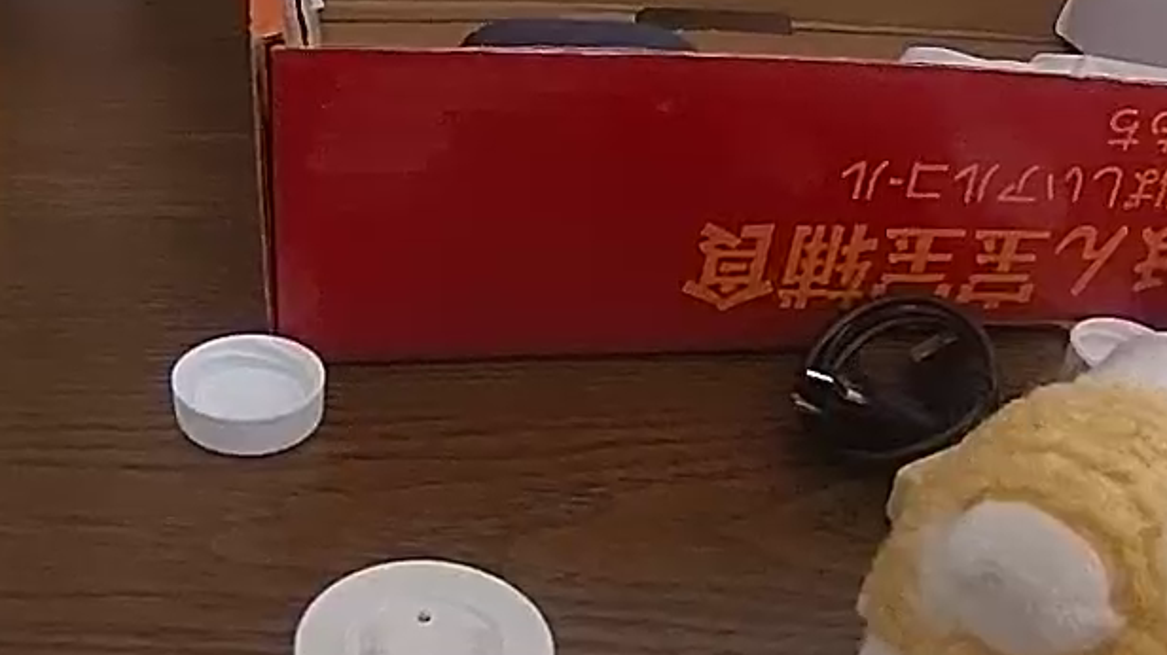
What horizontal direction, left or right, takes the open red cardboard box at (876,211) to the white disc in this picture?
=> Left.
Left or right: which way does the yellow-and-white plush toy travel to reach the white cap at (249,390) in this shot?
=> Left.
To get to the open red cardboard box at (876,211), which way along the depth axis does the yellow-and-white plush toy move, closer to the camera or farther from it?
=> Farther.
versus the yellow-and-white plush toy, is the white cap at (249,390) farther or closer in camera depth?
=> Farther.
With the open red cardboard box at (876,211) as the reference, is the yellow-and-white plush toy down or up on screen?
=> Down.
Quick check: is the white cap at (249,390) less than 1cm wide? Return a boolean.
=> False
